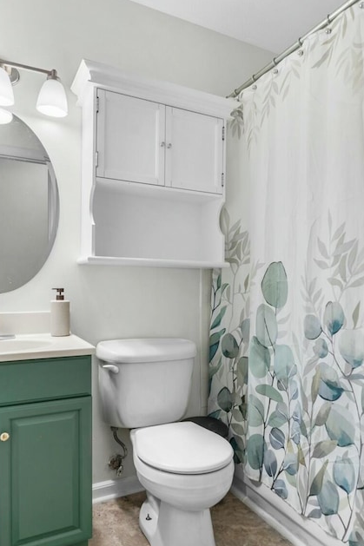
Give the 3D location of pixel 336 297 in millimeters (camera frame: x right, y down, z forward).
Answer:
(558, 90, 1444)

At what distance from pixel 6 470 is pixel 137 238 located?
1.19 m

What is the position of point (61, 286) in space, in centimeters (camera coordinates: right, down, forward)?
(-57, 7, 191)

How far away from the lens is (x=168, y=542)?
152 cm

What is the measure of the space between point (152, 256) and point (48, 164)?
0.66 m

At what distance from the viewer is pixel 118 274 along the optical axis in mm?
2051

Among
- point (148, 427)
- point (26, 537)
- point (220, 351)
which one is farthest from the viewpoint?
point (220, 351)

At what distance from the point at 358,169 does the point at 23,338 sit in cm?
147

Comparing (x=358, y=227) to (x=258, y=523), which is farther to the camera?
(x=258, y=523)

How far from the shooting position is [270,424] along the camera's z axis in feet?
5.77

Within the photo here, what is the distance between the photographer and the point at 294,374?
163 centimetres

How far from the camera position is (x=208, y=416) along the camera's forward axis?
7.30ft

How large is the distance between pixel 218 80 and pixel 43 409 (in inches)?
77.2

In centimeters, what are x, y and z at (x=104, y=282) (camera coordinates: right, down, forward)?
(-38, 5, 202)

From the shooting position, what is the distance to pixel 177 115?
1975 mm

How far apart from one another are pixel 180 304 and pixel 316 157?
3.42 ft

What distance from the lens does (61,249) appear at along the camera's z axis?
192cm

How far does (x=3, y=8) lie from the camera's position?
183cm

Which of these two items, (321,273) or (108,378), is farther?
(108,378)

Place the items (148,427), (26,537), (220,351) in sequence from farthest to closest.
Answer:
(220,351)
(148,427)
(26,537)

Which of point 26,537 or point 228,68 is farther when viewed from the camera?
point 228,68

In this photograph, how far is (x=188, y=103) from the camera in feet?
6.52

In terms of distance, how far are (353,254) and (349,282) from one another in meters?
0.10
